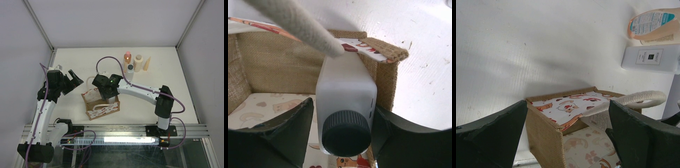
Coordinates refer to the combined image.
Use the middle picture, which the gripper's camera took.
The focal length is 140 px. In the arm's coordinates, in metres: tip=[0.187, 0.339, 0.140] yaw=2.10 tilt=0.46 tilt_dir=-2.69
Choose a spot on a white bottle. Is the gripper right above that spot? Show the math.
White bottle: at (345, 91)
Going straight down, the gripper lands at: (339, 101)
Gap right in the picture ≈ 0.003 m
Gap up in the picture ≈ 0.033 m
Picture right, in the arm's axes = (cos(yaw), sin(yaw)) = (cos(2.10), sin(2.10)) = (-0.505, 0.863)
Picture up, in the arm's axes = (-sin(yaw), cos(yaw)) = (-0.863, -0.505)
Move = gap right * picture right + gap up * picture up = 0.003 * (-0.505, 0.863) + 0.033 * (-0.863, -0.505) = (-0.030, -0.014) m
New position = tip + move = (0.187, 0.339) + (-0.030, -0.014) = (0.157, 0.325) m
Distance to move = sqrt((-0.030)^2 + (-0.014)^2) = 0.033 m
Lined up (within 0.02 m)? 0.033 >= 0.02, so no
